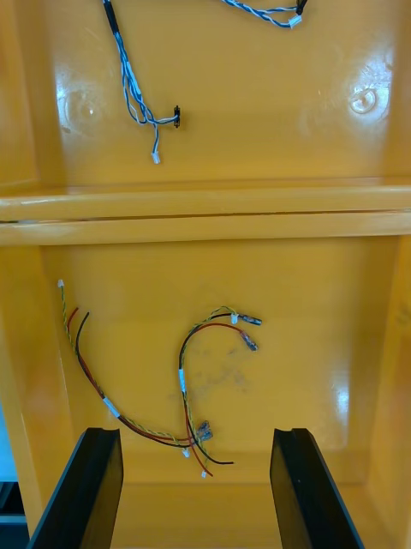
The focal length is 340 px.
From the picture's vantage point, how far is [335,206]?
21.1 cm

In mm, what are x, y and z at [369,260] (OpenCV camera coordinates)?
(144, -12, 283)

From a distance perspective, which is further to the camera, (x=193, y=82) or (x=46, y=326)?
(x=46, y=326)

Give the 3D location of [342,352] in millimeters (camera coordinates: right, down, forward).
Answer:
(132, 72, 308)

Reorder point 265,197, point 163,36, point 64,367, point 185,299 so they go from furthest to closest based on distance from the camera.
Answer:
1. point 64,367
2. point 185,299
3. point 163,36
4. point 265,197

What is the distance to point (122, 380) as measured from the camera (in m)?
0.320

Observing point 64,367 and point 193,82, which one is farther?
point 64,367

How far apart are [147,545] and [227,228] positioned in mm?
295

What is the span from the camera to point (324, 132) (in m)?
0.257

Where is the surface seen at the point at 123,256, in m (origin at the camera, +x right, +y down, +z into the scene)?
(-0.063, -0.015, 0.286)

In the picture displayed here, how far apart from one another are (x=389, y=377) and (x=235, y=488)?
0.191m

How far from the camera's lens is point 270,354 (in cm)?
30.9

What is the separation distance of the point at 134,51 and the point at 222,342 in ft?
0.796

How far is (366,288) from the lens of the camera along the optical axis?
29.0 cm

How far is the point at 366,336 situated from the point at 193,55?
272 mm

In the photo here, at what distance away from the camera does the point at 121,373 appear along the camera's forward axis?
0.318m

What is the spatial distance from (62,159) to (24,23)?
0.314 feet

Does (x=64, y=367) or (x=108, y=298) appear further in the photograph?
(x=64, y=367)

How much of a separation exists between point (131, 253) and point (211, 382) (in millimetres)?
141

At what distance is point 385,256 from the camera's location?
11.11 inches

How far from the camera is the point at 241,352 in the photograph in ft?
1.015

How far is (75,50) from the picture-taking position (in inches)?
9.67

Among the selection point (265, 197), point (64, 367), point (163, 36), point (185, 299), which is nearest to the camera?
point (265, 197)
